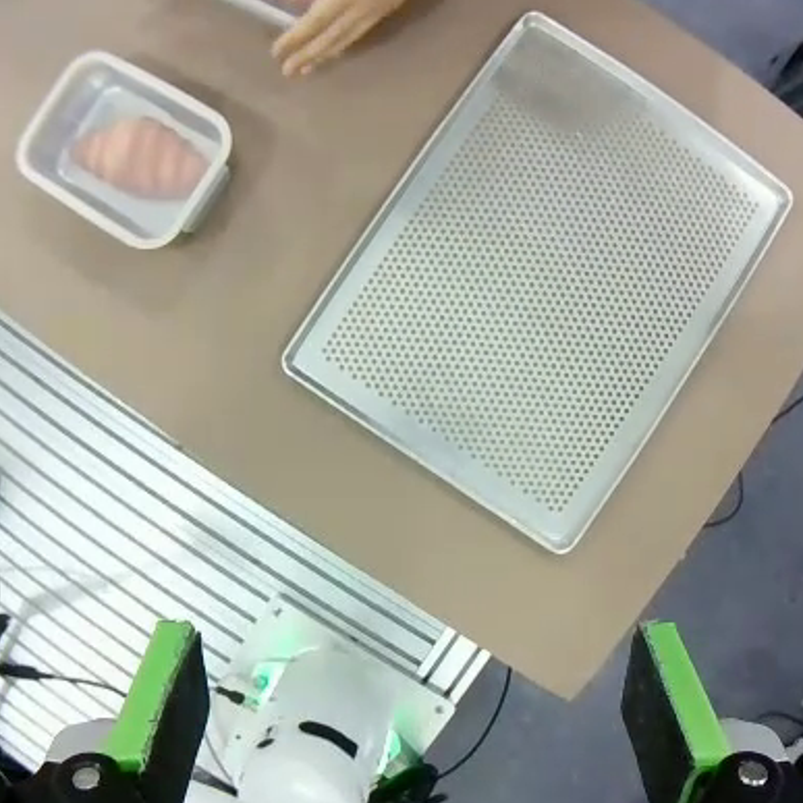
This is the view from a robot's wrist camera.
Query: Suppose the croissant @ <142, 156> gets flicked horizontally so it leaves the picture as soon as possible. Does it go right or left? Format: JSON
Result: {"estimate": "left"}
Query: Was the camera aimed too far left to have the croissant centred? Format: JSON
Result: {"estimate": "no"}
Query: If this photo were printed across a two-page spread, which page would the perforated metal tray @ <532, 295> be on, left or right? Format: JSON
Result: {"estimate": "right"}
